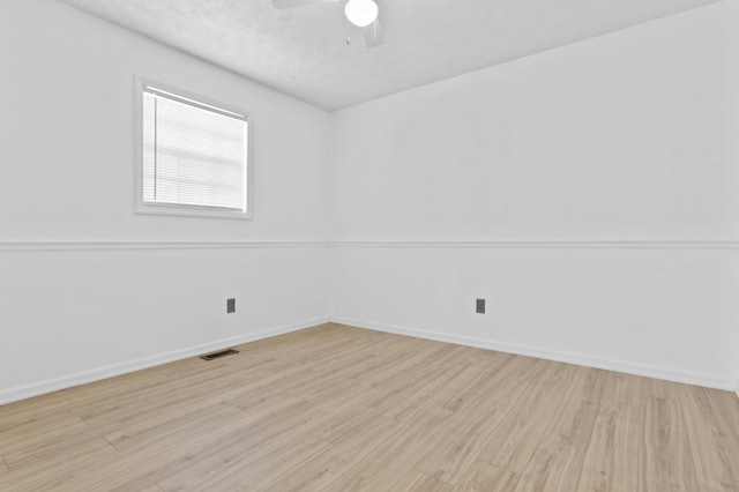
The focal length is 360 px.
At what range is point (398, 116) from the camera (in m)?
3.62

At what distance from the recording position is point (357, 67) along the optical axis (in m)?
3.06

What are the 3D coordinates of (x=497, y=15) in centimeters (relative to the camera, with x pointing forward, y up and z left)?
(235, 150, -83)

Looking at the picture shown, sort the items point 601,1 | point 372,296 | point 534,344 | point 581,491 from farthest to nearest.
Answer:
1. point 372,296
2. point 534,344
3. point 601,1
4. point 581,491

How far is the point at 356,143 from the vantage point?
3.94m

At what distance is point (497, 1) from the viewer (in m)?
2.21

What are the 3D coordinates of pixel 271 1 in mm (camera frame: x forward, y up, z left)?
(1996, 1354, 541)

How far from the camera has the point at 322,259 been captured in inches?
160

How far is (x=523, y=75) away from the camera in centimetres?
292

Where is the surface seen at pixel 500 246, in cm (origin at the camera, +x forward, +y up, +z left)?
(303, 0, -110)

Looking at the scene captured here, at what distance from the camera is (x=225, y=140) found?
315 cm

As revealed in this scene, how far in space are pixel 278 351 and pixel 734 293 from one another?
3.14 meters

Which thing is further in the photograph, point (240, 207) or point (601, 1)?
point (240, 207)

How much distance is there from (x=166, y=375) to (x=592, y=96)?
3583mm

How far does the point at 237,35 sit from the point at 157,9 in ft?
1.59

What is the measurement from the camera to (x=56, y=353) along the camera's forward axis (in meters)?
2.17

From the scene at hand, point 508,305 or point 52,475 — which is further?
point 508,305

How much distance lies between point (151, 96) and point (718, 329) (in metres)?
4.13

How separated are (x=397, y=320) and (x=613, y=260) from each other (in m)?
1.91

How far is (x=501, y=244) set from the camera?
302 cm

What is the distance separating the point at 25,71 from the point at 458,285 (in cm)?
331

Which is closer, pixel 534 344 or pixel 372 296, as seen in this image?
pixel 534 344

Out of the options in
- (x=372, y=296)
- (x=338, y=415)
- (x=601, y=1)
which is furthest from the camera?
(x=372, y=296)
